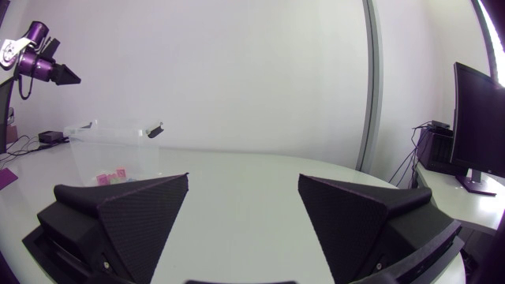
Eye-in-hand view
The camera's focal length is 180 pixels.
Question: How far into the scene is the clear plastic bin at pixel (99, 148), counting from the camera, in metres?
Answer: 0.337 meters

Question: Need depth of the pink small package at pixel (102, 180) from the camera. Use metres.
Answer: 0.375 meters

